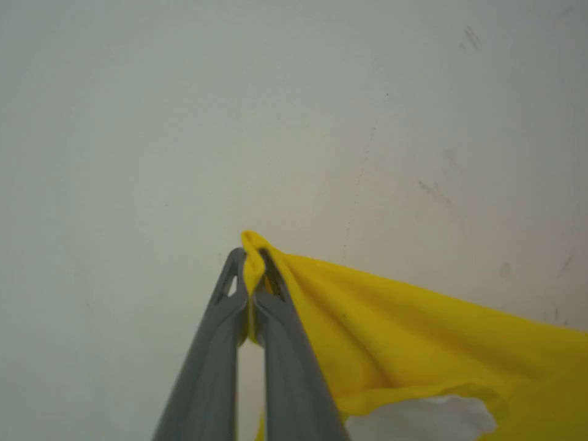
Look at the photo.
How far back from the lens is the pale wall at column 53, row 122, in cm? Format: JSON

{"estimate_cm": 24.1}

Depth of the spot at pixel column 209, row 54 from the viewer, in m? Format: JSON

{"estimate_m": 0.254}

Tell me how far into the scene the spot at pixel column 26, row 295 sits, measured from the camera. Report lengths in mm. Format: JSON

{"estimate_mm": 250}

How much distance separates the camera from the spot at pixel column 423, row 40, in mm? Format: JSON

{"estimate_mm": 276}

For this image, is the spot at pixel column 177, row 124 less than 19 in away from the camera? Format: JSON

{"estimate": true}

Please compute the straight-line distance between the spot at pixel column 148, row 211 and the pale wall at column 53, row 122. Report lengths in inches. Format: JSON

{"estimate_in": 4.6}

